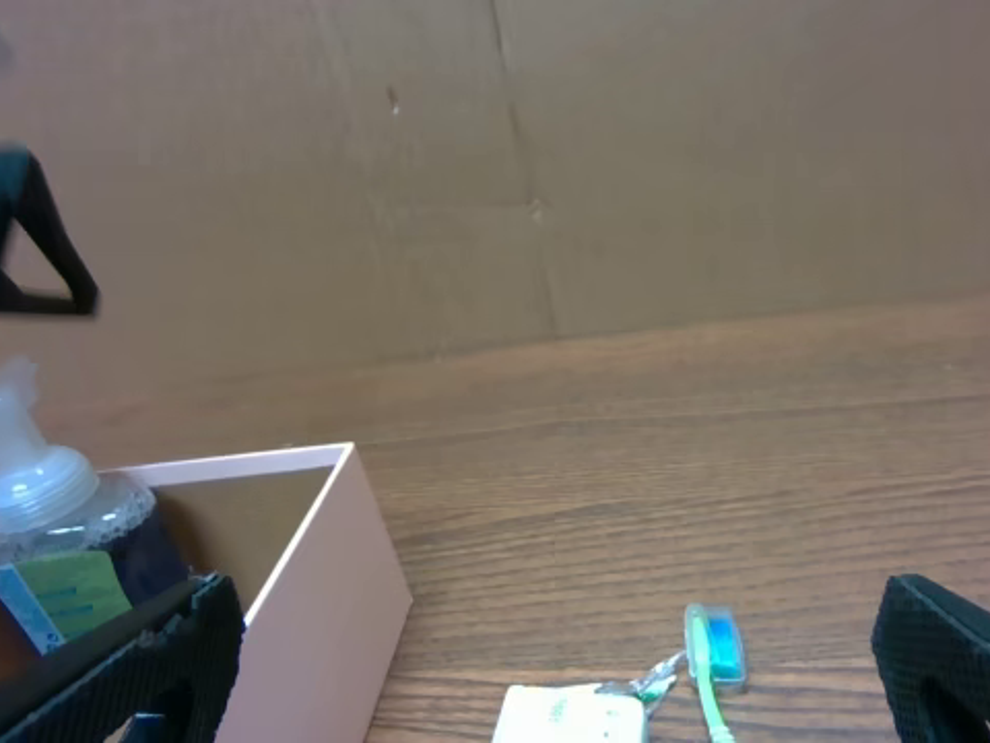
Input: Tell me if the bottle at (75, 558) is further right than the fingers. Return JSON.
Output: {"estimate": false}
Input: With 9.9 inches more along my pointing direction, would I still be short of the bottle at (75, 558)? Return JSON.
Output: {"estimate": false}
